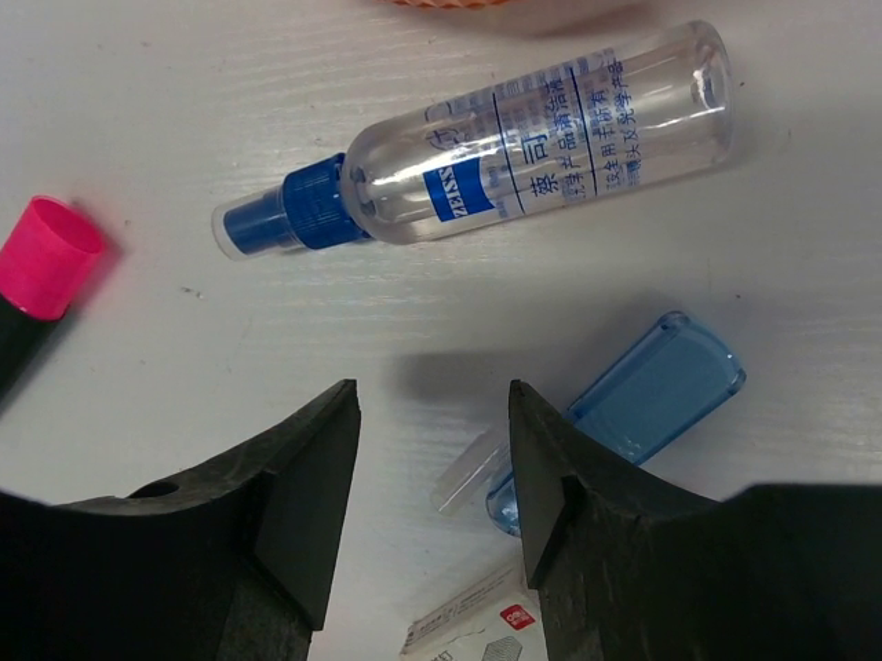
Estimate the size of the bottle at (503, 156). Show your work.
Actual size ≈ 13.6 cm
Edges: (220, 246), (731, 85)
Size in the image = sqrt((731 - 220)^2 + (246 - 85)^2) = 536 px
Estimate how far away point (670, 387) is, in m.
0.142
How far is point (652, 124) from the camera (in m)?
0.117
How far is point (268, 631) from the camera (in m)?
0.080
